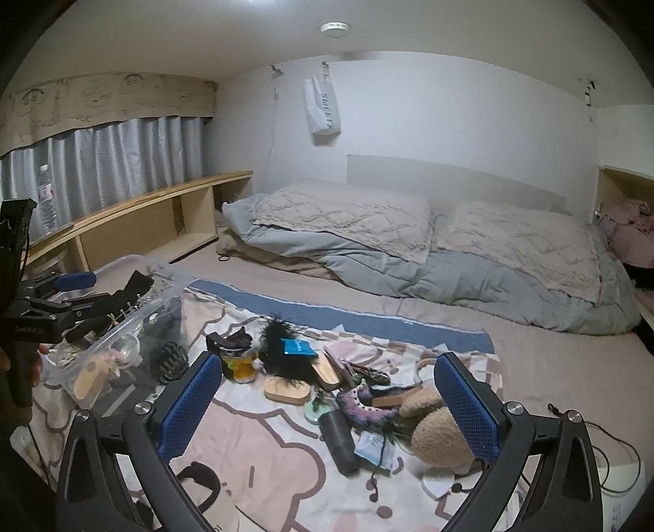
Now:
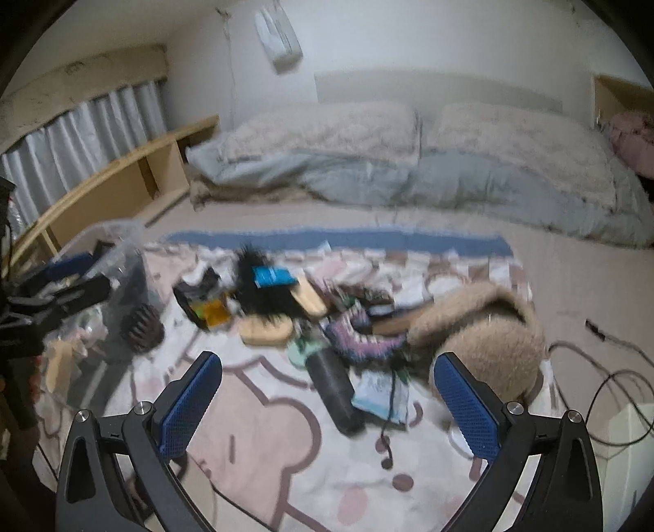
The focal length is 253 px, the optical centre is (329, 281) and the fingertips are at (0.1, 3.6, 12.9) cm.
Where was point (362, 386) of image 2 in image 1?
[361, 441]
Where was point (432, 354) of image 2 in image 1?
[415, 424]
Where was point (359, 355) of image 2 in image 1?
[361, 419]
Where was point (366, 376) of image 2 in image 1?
[364, 435]
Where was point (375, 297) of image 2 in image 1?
[377, 376]
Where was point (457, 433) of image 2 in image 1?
[428, 479]
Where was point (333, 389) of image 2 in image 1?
[339, 441]
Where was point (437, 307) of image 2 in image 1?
[424, 390]
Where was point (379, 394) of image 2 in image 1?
[374, 448]
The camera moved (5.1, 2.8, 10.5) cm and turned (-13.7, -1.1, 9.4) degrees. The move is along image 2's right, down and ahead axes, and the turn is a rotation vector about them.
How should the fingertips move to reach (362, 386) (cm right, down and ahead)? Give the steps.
In image 1: (361, 441)
Lens distortion: too large to triangulate
Depth ≈ 26.8 cm
Right of the camera ≈ 3.8 cm
Down from the camera ≈ 11.8 cm
From the fingertips = (right, down, depth) - fingertips = (3.8, 11.8, 26.8) - (0.1, 3.6, 12.9) = (3.7, 8.2, 13.9) cm
Between the fingers? no
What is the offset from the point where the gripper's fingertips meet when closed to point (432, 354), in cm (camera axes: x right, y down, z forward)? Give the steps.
In image 1: (415, 424)
Lens distortion: too large to triangulate
Depth ≈ 29.9 cm
Right of the camera ≈ 13.4 cm
Down from the camera ≈ 9.4 cm
From the fingertips = (right, down, depth) - fingertips = (13.4, 9.4, 29.9) - (0.1, 3.6, 12.9) = (13.3, 5.8, 17.0) cm
Between the fingers? no
